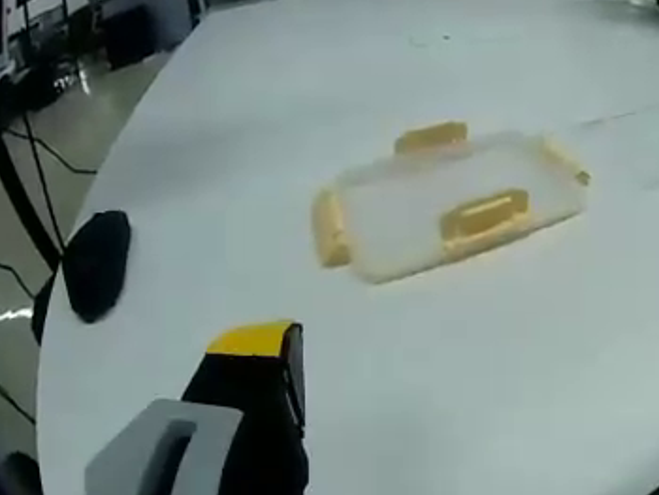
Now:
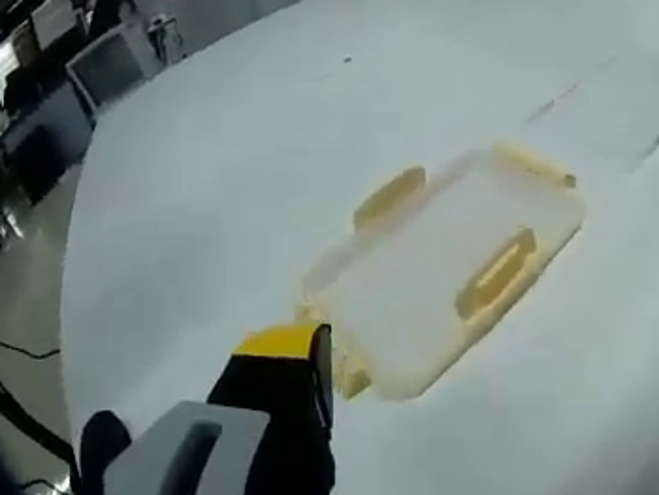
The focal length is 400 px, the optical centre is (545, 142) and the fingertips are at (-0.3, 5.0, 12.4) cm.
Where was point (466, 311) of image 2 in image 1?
[447, 233]
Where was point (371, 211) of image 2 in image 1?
[412, 144]
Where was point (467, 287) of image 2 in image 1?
[452, 212]
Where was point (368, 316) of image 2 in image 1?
[372, 215]
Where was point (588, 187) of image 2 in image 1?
[597, 188]
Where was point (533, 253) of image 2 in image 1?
[523, 213]
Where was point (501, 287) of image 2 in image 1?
[485, 226]
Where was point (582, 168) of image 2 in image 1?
[600, 173]
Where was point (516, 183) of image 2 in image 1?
[539, 165]
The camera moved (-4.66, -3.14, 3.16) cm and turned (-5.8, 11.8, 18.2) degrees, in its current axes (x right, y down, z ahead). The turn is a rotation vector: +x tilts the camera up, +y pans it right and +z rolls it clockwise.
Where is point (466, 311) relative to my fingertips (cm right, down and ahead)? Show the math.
Match in image 1: (447, 233)
Lens distortion: noticeable, but triangulation still works here
Corrected for the turn = (447, 233) rotated by (5.8, -11.8, -18.2) degrees = (388, 237)
Parallax in x = 388 − 466 = -78 px
Pixels from centre = 388 − 545 = -157 px
Depth = (focal length × move right − pixels from centre × move ahead) ÷ parallax = (400 × (-4.66) − (-157) × 3.16) ÷ (-78) = (-1864 − (-496.12)) ÷ (-78) = -1367.88 ÷ (-78) = 17.5 cm
Right of the camera ≈ -3.7 cm
Down from the camera ≈ 8.0 cm
Offset = (right, down, depth) − fingertips = (-3.7, 8.0, 17.5) − (-0.3, 5.0, 12.4) = (-3.4, 3.0, 5.1) cm
Would closing now pinch that exact spot? no
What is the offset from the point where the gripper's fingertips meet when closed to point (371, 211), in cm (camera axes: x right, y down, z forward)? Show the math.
Match in image 1: (412, 144)
Lens distortion: too large to triangulate
Estimated depth ≈ 23.4 cm
Right of the camera ≈ -11.0 cm
Down from the camera ≈ 4.4 cm
Offset = (right, down, depth) − fingertips = (-11.0, 4.4, 23.4) − (-0.3, 5.0, 12.4) = (-10.7, -0.6, 11.0) cm
Would closing now pinch that exact spot? no
